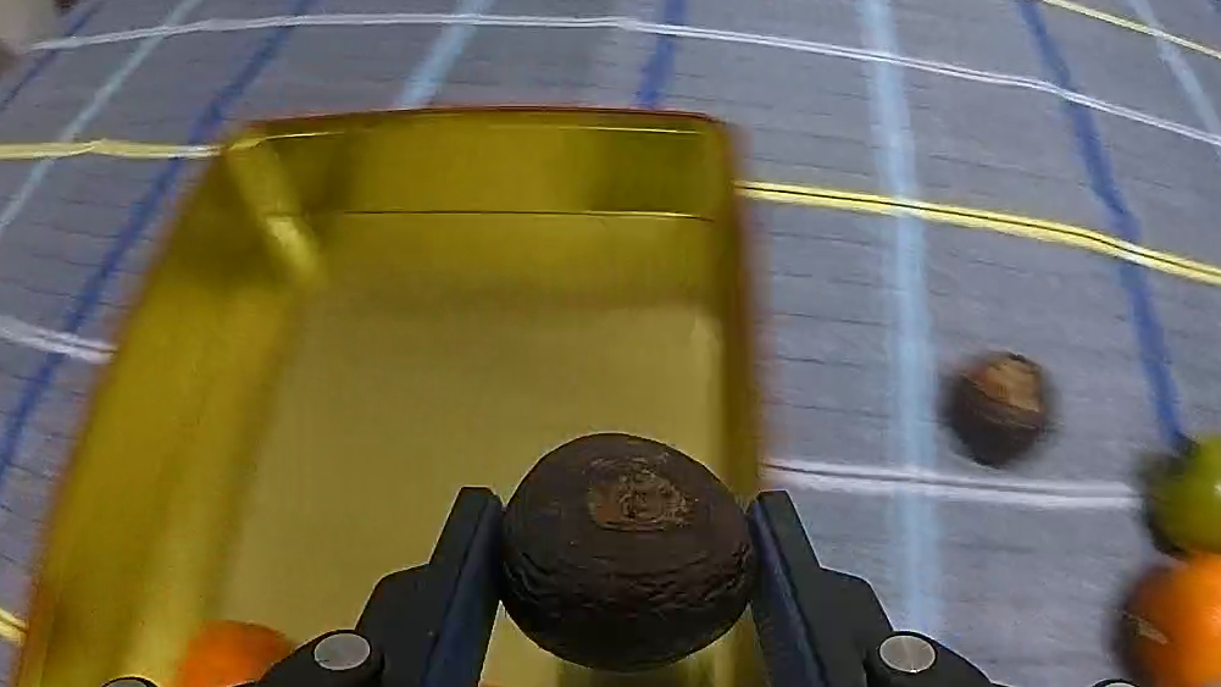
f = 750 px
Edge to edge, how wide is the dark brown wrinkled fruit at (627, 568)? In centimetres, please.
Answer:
Around 3.7 centimetres.
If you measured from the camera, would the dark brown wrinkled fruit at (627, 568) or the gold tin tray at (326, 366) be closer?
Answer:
The dark brown wrinkled fruit.
